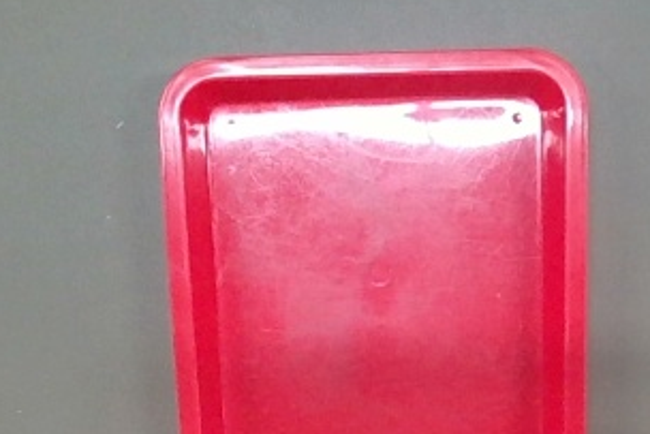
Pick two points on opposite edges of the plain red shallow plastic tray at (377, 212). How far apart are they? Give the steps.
Actual span ~ 26.3 cm
Opposite edges: (173, 314), (584, 306)
Apparent span = sqrt((584 - 173)**2 + (314 - 306)**2) = 411 px
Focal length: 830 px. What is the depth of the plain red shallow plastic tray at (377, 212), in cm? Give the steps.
Distance = focal length * actual span / apparent span = 830 * 26.3 / 411 = 53.1 cm
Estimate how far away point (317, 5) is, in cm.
52.8
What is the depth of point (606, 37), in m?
0.53
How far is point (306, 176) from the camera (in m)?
0.54
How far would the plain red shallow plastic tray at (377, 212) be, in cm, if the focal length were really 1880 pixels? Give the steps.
Distance = focal length * actual span / apparent span = 1880 * 26.3 / 411 = 120.3 cm
